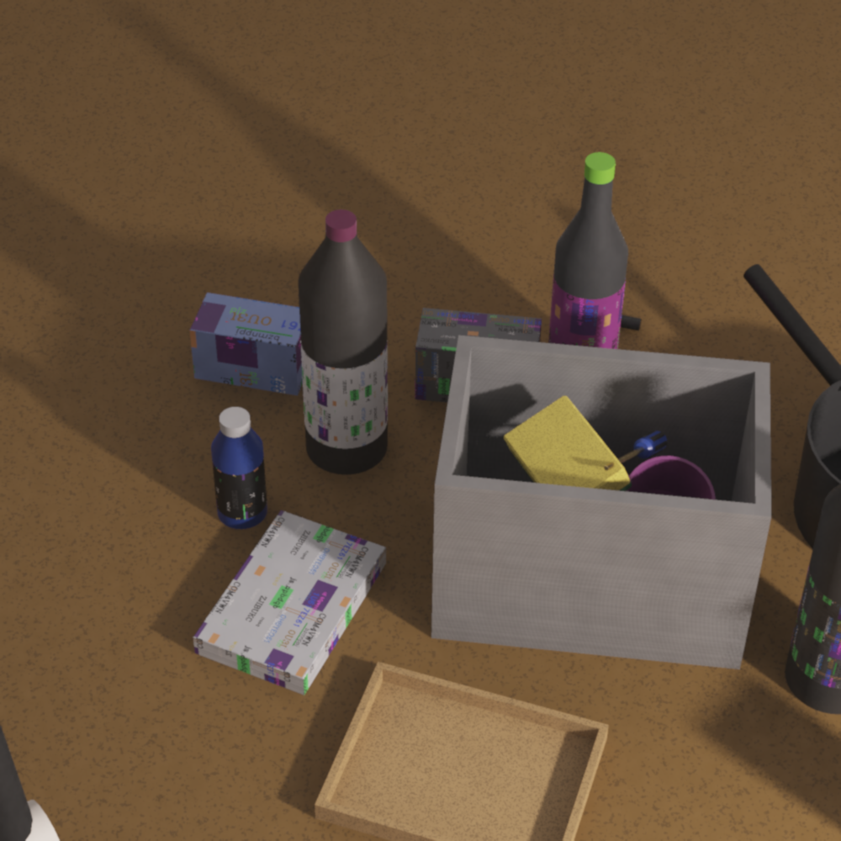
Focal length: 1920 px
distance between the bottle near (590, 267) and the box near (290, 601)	0.46 m.
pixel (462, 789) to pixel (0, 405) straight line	0.70 m.
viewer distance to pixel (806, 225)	2.33 m.
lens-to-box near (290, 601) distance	1.88 m.
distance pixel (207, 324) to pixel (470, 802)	0.63 m.
